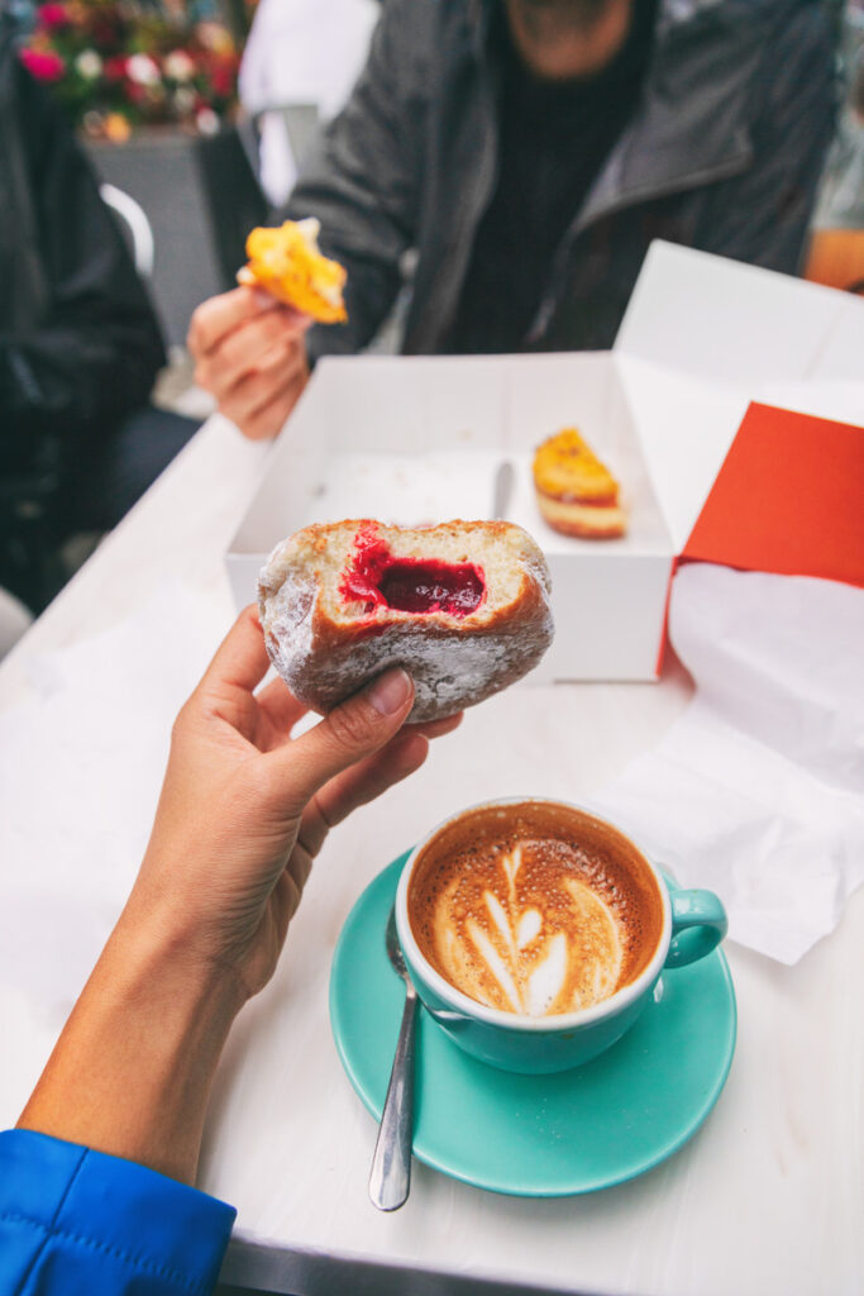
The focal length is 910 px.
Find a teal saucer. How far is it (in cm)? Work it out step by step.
Position in the image: (536, 1109)
Edges: (334, 1034), (707, 1109)
Size in the image = sqrt((707 - 334)^2 + (1109 - 1034)^2) = 380 px
True size: about 13.5 cm
Depth = focal length * true size / size in the image = 910 * 13.5 / 380 = 32.3 cm
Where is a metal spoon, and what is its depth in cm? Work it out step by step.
Position in the image: (397, 1097)
Edges: (390, 1209), (392, 911)
Size in the image = sqrt((392 - 390)^2 + (1209 - 911)^2) = 298 px
True size: about 10.0 cm
Depth = focal length * true size / size in the image = 910 * 10.0 / 298 = 30.5 cm
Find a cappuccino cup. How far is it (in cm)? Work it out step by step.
Position in the image: (543, 930)
Edges: (397, 918), (714, 947)
Size in the image = sqrt((714 - 397)^2 + (947 - 918)^2) = 318 px
True size: about 12.3 cm
Depth = focal length * true size / size in the image = 910 * 12.3 / 318 = 35.2 cm
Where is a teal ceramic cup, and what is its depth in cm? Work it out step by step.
Position in the image: (585, 1025)
Edges: (406, 958), (724, 922)
Size in the image = sqrt((724 - 406)^2 + (958 - 922)^2) = 320 px
True size: about 11.3 cm
Depth = focal length * true size / size in the image = 910 * 11.3 / 320 = 32.1 cm
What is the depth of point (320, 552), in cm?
33.9
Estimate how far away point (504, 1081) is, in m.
0.329
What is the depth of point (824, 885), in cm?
40.4
